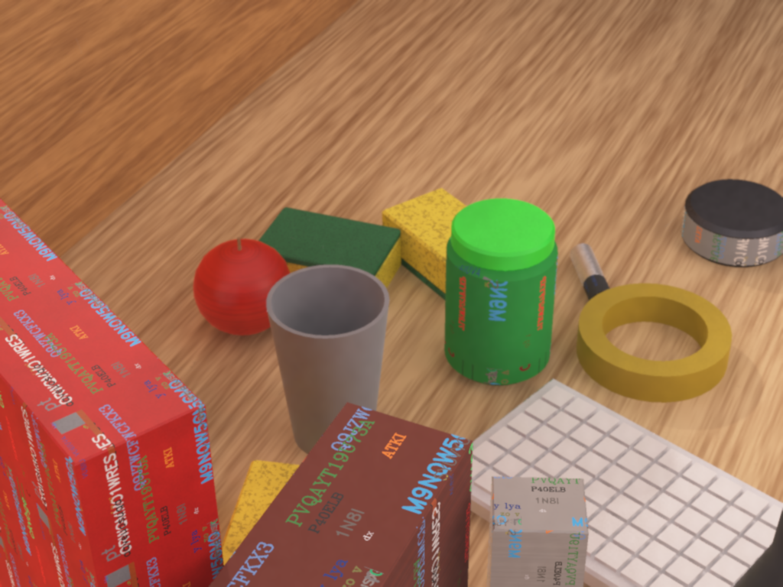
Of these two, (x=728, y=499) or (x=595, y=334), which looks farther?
(x=595, y=334)

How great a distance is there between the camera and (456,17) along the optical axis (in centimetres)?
147.9

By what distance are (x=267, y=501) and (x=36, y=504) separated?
0.897 feet

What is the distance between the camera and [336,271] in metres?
0.919

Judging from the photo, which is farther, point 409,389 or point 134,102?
point 134,102

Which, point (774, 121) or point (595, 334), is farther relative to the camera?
point (774, 121)

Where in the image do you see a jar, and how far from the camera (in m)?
(500,291), 0.937 m

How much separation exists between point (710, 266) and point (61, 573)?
0.662 metres

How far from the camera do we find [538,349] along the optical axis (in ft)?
3.218

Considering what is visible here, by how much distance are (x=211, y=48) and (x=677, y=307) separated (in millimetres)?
495

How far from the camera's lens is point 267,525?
1.949ft

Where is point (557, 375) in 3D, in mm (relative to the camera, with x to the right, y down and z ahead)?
(119, 59, 1003)

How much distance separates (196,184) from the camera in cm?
121.5

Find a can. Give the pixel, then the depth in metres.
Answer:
[734, 222], 1.097 metres

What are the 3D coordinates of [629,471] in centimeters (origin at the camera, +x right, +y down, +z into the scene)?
(15.4, 11.5, 90.0)

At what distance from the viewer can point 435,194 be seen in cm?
112.8

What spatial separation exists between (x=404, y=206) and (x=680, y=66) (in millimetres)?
417

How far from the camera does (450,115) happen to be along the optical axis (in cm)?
131.0

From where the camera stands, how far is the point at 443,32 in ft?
4.757
